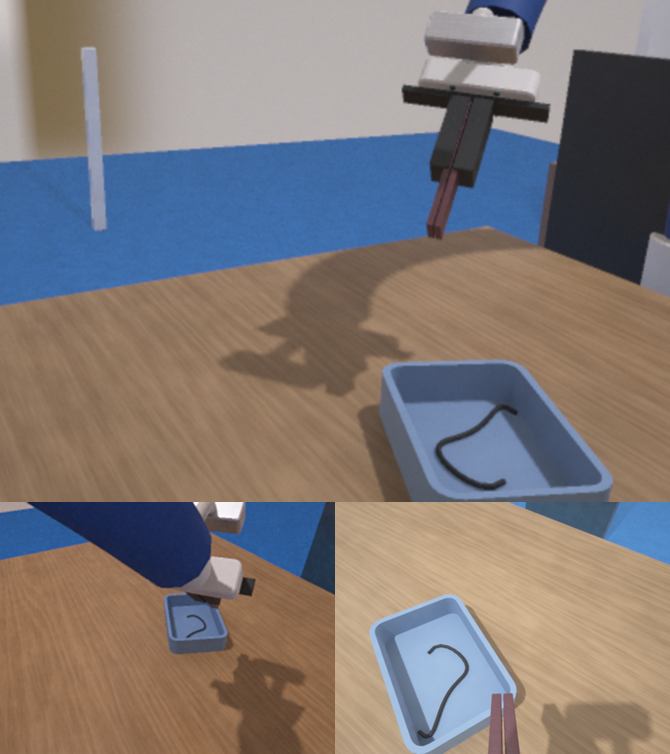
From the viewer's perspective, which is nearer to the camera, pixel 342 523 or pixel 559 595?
pixel 559 595

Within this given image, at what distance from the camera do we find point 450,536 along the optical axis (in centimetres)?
40.7

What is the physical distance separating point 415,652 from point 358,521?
311 mm

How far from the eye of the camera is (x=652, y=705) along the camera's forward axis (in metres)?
0.247

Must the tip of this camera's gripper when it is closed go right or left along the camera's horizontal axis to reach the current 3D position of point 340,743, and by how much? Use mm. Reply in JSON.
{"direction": "left", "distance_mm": 149}

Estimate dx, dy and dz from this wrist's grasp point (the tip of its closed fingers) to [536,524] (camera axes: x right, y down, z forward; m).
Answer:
(0.063, -0.234, 0.321)

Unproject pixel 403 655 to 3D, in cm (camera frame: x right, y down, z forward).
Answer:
(-11.4, 3.1, 26.9)

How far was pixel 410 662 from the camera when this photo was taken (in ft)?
0.864

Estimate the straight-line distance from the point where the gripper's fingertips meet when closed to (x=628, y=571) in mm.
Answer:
346

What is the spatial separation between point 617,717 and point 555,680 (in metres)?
0.070

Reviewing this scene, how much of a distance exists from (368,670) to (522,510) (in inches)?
15.50

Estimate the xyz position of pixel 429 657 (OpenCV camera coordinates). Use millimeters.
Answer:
(-83, 33, 268)

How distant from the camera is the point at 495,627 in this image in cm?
29.9

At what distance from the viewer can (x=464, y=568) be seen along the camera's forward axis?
1.188 feet

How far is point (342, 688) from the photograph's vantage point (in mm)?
247

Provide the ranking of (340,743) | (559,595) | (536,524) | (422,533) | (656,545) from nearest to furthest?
(340,743)
(559,595)
(422,533)
(536,524)
(656,545)

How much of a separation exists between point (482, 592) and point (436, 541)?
0.468ft

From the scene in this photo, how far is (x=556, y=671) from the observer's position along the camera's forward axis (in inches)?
10.48

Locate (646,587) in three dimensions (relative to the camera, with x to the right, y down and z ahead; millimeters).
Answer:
(214, -60, 350)

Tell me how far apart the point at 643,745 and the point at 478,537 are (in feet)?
1.211

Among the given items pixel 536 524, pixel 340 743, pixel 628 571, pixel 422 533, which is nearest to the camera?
pixel 340 743

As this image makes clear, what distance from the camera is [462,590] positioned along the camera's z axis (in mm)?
334

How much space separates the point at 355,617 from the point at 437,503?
294 millimetres

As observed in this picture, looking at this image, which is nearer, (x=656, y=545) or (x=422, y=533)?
(x=422, y=533)

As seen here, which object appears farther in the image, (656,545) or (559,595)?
(656,545)

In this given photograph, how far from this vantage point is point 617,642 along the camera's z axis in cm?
29.2
